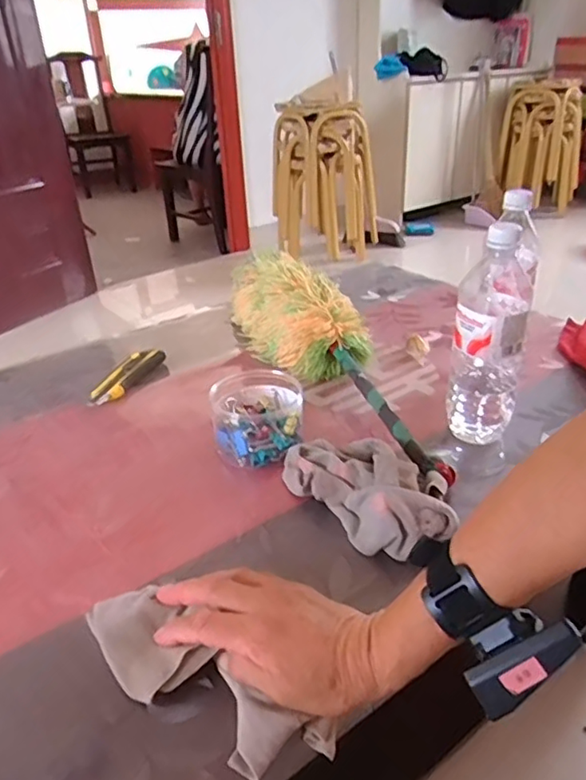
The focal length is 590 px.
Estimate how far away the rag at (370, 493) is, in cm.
54.8
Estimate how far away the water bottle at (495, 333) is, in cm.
60.1
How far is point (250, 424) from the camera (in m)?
0.610
